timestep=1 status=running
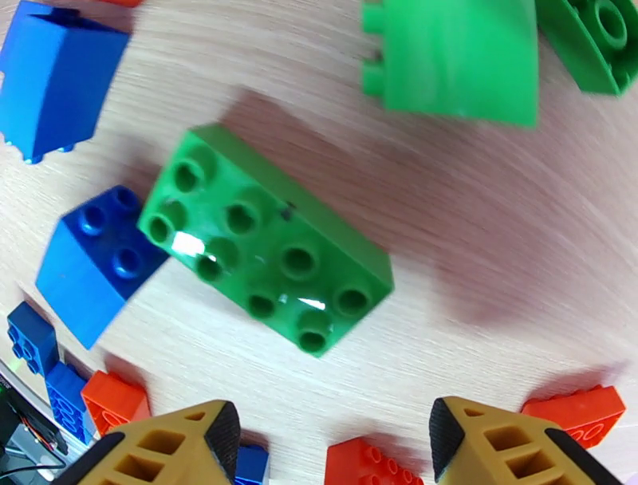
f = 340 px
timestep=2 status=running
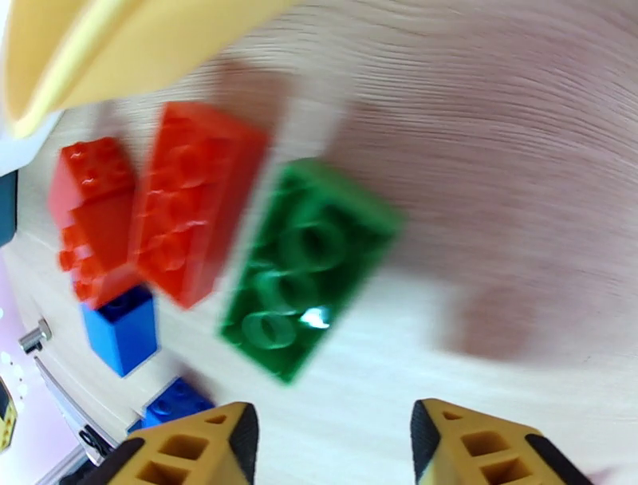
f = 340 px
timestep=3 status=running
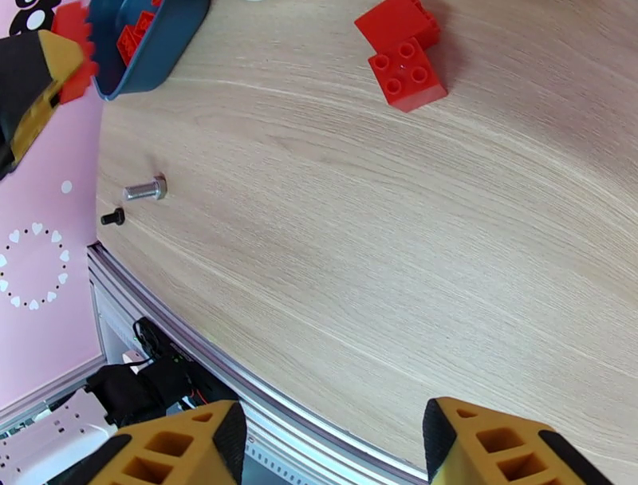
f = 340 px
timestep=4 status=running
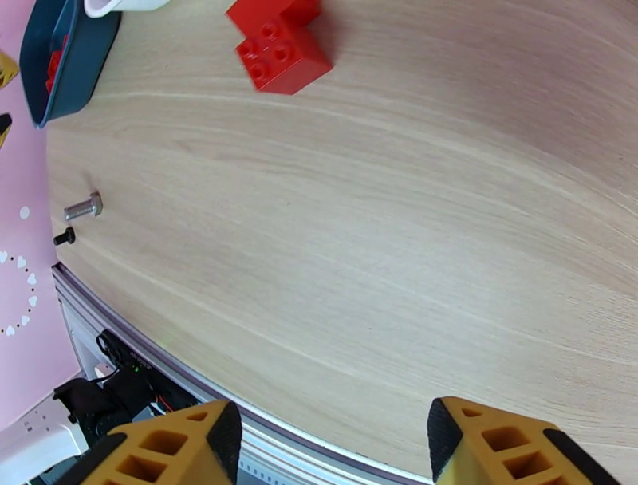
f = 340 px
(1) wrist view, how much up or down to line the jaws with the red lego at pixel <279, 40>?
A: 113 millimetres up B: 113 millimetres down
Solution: A
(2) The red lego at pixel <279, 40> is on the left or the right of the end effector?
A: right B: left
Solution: B
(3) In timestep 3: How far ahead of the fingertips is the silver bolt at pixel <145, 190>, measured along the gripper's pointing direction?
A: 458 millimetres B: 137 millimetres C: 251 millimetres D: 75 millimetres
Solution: C
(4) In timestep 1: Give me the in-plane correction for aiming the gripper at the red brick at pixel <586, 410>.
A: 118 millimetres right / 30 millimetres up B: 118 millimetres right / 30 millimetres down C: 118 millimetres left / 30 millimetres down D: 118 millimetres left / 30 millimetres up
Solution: B
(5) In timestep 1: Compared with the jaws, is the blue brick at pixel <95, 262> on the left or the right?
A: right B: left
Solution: B
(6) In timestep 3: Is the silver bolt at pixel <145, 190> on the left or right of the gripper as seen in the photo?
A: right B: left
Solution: B
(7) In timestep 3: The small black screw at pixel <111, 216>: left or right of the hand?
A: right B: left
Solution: B
